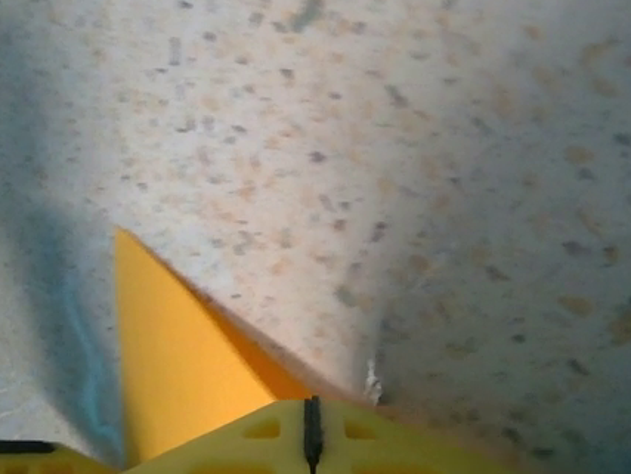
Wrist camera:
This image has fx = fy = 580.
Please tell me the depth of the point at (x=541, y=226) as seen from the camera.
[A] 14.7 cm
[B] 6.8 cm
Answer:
B
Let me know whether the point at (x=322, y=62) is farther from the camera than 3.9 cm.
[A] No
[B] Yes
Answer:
B
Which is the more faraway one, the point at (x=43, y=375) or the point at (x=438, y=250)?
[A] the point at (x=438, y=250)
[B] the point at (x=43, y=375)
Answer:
B
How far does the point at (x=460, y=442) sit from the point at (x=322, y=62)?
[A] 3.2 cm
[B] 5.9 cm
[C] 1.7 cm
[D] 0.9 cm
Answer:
B
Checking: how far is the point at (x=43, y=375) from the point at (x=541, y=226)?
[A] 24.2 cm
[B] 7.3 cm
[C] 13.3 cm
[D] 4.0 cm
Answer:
A
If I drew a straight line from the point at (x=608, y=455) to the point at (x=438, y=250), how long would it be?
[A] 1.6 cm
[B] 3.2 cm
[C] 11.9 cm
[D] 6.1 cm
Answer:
B
